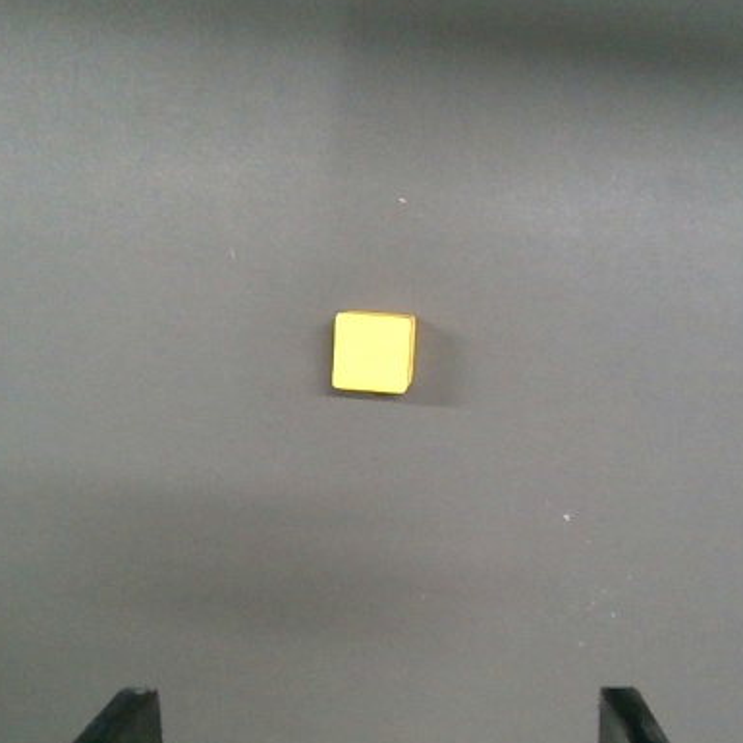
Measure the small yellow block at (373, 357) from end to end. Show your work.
Actual size: about 5.2 cm
Edges: (372, 392), (376, 313)
Size in the image = sqrt((376 - 372)^2 + (392 - 313)^2) = 79 px
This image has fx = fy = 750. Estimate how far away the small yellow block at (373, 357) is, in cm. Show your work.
Depth = focal length * actual size / size in the image = 750 * 5.2 / 79 = 49.4 cm
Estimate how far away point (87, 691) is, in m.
0.612
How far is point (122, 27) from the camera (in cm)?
51.3
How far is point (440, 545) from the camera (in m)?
0.566
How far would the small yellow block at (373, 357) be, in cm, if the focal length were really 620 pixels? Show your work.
Depth = focal length * actual size / size in the image = 620 * 5.2 / 79 = 40.8 cm
